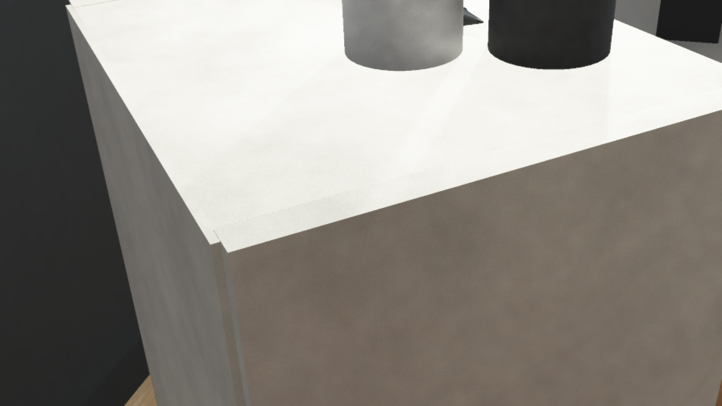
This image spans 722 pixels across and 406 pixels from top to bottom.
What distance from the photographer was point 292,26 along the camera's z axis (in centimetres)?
46.2

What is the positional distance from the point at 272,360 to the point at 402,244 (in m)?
0.063

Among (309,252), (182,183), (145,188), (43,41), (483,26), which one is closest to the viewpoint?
(309,252)

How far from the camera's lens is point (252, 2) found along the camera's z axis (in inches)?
19.82

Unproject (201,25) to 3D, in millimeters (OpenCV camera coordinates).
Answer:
(-89, -100, 470)

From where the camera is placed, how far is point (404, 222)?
0.981 feet

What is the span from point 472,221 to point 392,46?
0.117 meters

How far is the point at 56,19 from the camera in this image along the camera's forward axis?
2.918ft

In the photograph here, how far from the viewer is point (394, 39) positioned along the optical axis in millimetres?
392

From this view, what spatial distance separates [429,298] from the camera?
0.322 m

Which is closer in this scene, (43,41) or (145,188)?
(145,188)

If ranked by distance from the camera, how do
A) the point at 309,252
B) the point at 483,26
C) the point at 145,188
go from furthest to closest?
the point at 483,26 > the point at 145,188 > the point at 309,252

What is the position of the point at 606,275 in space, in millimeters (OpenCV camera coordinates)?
(106, 31, 363)

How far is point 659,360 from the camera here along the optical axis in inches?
16.22

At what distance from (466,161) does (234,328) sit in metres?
0.106

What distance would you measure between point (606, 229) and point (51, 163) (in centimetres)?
71.8

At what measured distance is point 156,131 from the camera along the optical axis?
353mm

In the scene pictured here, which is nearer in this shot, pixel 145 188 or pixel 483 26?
pixel 145 188

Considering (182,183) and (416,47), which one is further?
(416,47)

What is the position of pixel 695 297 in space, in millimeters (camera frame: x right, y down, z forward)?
(160, 45, 401)

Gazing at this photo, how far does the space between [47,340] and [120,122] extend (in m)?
0.616

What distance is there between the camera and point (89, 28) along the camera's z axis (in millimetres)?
474

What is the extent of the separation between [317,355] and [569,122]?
0.458 ft
